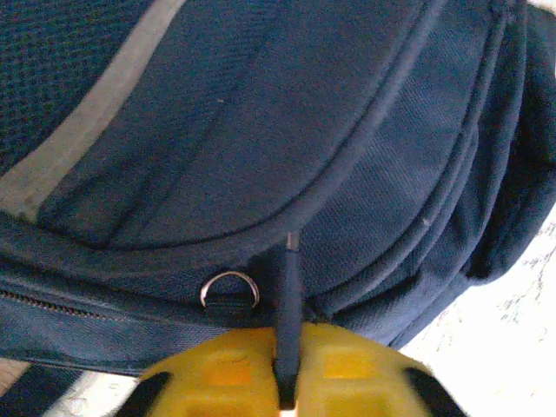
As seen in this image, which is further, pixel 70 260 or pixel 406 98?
pixel 406 98

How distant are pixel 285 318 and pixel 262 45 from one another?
0.066m

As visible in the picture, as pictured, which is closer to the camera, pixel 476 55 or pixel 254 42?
pixel 254 42

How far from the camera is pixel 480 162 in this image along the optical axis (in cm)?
12.0

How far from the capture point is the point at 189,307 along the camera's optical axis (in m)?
0.086

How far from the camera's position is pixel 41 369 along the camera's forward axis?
0.166 metres

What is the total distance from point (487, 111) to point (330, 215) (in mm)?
80

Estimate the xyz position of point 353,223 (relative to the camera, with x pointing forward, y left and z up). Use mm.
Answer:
(91, -19, -4)

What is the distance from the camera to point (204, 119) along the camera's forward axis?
0.275ft

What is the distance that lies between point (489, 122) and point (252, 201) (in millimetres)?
97

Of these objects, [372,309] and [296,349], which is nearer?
[296,349]

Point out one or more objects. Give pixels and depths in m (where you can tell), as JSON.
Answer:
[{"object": "student bag", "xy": [261, 130], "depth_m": 0.084}, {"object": "metal ring", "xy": [229, 289]}]

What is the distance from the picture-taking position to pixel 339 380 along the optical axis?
0.061 m

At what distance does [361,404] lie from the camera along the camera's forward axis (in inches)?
2.36

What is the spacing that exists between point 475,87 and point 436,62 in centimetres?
1.8

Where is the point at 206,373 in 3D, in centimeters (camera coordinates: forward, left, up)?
(6.6, 1.5, -3.2)

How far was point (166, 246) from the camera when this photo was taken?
0.262 ft

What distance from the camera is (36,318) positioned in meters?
0.093
